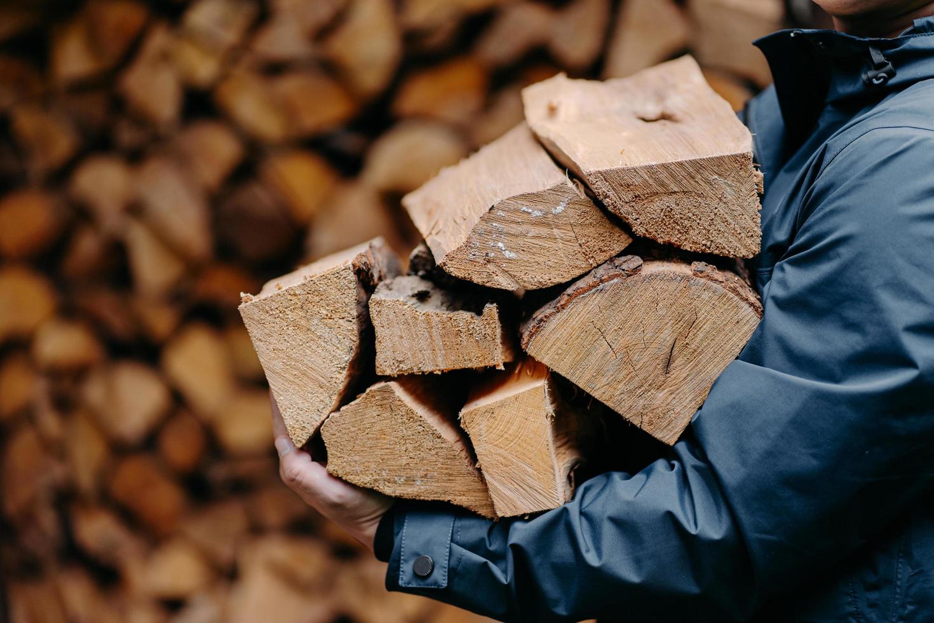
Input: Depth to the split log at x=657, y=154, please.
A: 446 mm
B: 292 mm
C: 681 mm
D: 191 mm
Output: C
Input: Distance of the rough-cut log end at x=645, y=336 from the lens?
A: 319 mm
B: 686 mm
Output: B
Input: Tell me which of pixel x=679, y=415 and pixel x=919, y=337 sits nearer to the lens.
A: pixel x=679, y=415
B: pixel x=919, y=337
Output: B
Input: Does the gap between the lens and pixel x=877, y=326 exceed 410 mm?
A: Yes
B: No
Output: A
